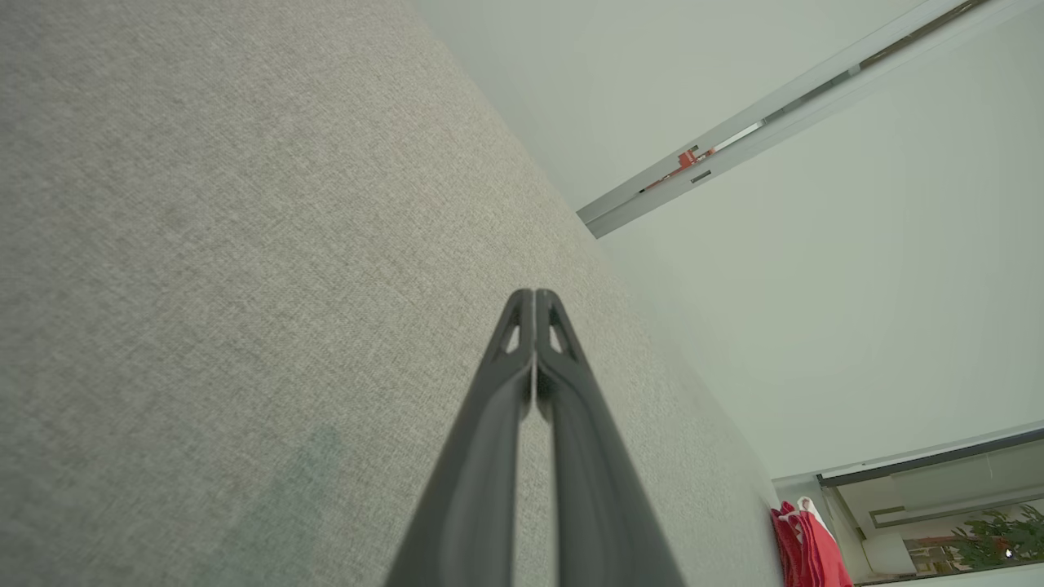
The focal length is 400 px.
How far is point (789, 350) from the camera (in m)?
0.888
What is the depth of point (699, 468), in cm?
39.1
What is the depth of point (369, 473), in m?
0.154
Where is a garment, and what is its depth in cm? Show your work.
Position in the image: (807, 550)
Endpoints: (779, 551), (834, 540)
Size in pixels = sqrt((834 - 779)**2 + (551 - 540)**2) = 56 px
True size ~ 6.7 cm
Distance from the camera = focal length * true size / size in pixels = 400 * 6.7 / 56 = 47.9 cm
